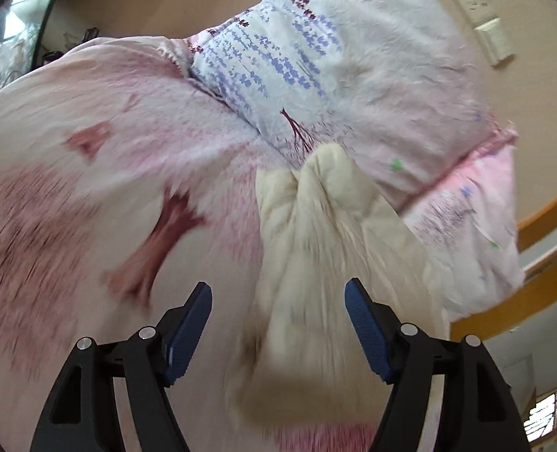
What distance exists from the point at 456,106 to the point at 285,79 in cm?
25.9

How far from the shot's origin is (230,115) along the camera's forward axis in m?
0.278

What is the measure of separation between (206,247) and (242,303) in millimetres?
48

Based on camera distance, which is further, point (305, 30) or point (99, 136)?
point (305, 30)

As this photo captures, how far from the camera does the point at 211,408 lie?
0.110 metres

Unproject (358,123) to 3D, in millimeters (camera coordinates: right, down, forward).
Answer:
(98, -127, 266)

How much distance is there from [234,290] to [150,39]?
0.331 m

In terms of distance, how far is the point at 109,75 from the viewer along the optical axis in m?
0.161

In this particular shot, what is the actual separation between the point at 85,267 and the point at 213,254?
94 mm

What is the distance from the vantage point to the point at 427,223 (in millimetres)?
387

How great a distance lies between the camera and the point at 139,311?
0.381ft

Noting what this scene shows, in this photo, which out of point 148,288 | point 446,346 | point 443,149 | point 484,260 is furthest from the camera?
point 484,260

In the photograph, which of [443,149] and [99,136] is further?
[443,149]

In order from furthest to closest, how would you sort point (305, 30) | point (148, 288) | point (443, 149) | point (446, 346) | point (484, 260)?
1. point (484, 260)
2. point (443, 149)
3. point (305, 30)
4. point (148, 288)
5. point (446, 346)

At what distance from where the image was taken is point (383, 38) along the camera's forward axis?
20.7 centimetres

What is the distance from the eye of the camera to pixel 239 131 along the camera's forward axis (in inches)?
10.79

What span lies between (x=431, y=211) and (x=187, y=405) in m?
0.453

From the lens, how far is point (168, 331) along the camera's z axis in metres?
0.075

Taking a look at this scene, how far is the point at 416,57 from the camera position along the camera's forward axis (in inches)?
8.50

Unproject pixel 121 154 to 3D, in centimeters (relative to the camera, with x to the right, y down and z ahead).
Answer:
(-11.9, -5.4, 14.8)

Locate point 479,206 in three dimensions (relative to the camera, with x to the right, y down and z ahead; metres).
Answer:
(0.376, -0.036, 0.331)

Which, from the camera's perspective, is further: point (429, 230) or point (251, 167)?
point (429, 230)

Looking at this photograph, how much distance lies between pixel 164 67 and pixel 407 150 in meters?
0.339
